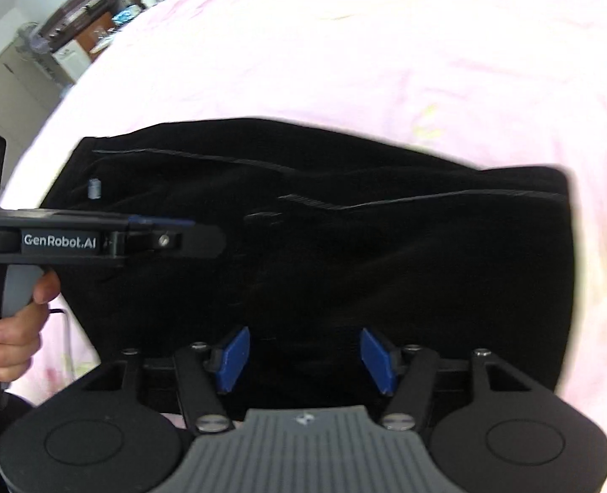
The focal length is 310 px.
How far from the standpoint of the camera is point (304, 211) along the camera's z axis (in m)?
0.277

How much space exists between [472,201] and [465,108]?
0.152 metres

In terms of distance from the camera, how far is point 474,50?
0.344m

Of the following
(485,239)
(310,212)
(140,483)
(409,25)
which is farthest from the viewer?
(409,25)

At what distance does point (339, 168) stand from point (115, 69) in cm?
84.2

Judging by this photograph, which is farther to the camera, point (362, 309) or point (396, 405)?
point (362, 309)

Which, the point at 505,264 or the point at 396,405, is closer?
the point at 396,405

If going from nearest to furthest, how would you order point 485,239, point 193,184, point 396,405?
point 396,405, point 485,239, point 193,184

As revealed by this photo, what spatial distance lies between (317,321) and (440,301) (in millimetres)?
96

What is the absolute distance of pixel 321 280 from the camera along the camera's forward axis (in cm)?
25.0

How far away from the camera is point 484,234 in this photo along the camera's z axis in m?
0.222

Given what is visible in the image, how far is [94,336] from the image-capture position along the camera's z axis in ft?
0.915

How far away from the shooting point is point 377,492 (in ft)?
0.121

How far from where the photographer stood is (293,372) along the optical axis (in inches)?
8.96

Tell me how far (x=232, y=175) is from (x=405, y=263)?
0.196 m

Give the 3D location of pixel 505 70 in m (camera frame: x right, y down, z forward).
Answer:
(0.275, -0.244, 0.315)

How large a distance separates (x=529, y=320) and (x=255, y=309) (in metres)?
0.222

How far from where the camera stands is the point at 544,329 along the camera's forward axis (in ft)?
0.597

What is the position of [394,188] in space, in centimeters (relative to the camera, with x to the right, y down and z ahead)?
(7.9, -5.1, 26.1)

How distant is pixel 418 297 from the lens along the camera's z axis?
8.78 inches

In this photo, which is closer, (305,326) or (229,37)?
(305,326)

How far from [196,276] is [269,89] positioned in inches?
11.31

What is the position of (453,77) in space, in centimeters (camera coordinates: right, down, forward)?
(19.3, -21.9, 33.0)
